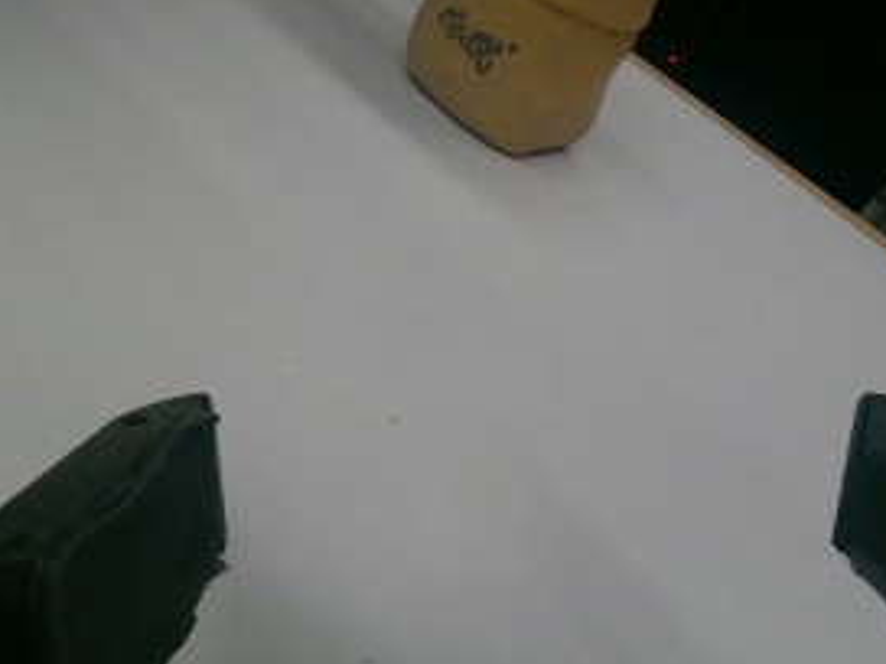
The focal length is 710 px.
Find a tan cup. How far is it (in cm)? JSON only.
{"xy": [516, 50], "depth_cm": 26.0}
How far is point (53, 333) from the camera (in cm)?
14.7
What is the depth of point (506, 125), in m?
0.277
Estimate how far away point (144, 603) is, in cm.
7.1
